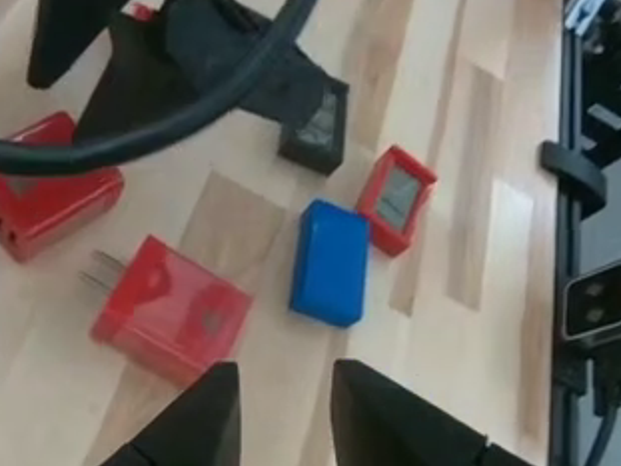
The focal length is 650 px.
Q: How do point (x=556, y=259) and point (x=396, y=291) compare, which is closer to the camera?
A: point (x=396, y=291)
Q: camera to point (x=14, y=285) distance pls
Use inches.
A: 10.6 in
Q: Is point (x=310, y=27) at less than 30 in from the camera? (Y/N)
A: Y
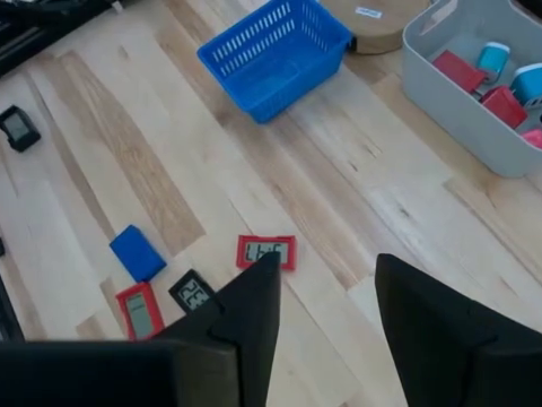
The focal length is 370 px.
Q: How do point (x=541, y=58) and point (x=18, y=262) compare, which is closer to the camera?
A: point (x=541, y=58)
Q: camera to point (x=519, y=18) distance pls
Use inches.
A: 15.0 in
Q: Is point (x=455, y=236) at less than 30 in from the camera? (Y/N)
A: Y
